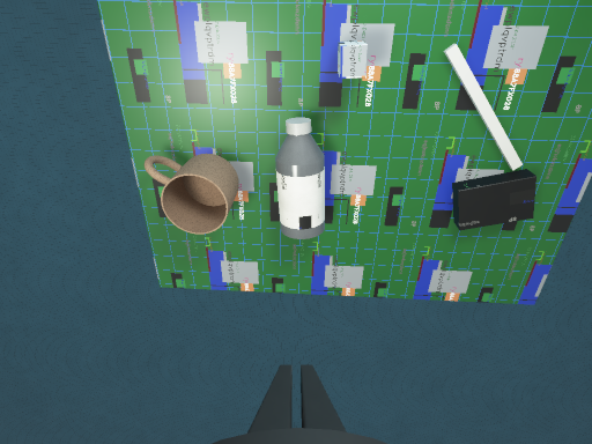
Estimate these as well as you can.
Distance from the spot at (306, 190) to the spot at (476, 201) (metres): 0.222
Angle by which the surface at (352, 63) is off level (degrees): 0
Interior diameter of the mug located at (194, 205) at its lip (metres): 0.078
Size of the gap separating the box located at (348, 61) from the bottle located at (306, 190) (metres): 0.058
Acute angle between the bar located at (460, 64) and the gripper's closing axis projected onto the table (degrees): 51
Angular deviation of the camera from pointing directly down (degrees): 30
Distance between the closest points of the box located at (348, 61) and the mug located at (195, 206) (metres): 0.180
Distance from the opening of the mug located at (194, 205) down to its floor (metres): 0.072
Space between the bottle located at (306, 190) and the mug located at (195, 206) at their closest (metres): 0.056
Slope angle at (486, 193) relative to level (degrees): 0
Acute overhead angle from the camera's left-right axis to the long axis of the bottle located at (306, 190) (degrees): 87
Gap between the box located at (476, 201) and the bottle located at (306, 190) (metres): 0.169
